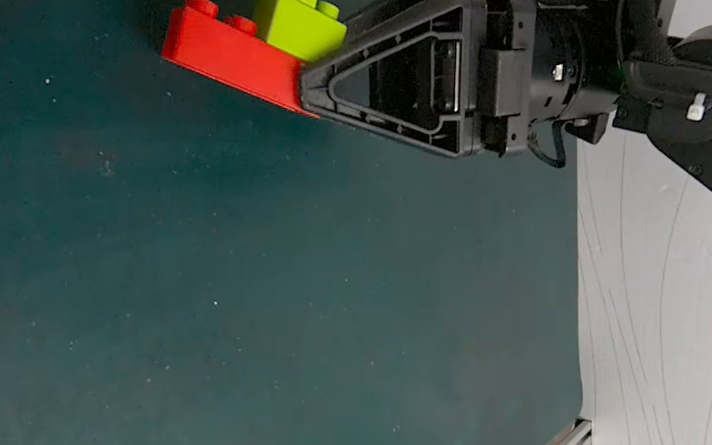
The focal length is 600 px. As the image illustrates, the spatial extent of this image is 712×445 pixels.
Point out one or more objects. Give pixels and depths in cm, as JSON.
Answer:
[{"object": "red base brick", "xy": [227, 49], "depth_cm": 24.1}]

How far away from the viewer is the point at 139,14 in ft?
0.856

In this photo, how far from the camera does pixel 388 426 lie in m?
0.382

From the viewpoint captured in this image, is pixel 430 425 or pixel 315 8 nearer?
pixel 315 8

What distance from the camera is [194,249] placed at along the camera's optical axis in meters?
0.273

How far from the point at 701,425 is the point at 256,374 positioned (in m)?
0.610

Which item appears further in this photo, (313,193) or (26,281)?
(313,193)

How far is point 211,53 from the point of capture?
0.781 ft

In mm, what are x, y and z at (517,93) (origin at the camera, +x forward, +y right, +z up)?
(265, 71, 51)

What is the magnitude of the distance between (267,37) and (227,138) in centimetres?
5.9

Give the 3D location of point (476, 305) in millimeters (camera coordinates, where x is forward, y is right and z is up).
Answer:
(487, 101, -66)

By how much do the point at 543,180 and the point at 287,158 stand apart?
369mm

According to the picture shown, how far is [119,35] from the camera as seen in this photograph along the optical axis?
25.3 centimetres

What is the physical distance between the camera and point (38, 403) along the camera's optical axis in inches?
8.53

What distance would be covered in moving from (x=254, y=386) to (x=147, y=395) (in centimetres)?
5.8

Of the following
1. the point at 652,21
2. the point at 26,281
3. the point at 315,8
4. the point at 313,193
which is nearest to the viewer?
the point at 26,281

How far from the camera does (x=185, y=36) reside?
233 millimetres

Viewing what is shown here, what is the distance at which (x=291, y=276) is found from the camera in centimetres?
32.0
